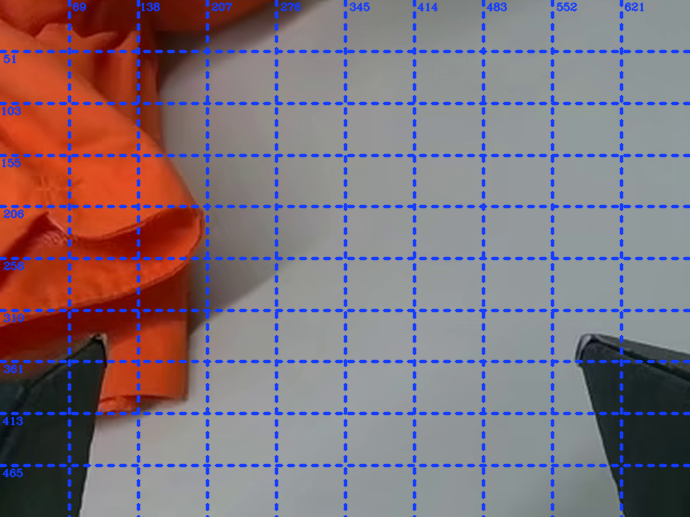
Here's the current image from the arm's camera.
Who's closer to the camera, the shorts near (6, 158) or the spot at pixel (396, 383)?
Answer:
the spot at pixel (396, 383)
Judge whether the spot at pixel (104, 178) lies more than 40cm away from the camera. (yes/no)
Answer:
no
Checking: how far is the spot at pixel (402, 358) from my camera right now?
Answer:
19.5cm
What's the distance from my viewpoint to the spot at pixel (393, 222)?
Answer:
22.6cm
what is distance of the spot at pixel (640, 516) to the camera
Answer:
8.9cm
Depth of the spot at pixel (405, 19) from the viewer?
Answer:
28.4cm
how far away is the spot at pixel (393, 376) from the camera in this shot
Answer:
19.2cm
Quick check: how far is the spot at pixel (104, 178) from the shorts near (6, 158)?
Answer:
3.9cm
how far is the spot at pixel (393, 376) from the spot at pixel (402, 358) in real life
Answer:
0.6cm
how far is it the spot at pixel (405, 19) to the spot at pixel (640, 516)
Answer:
23.1cm
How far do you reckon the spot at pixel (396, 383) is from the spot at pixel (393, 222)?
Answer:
5.6cm
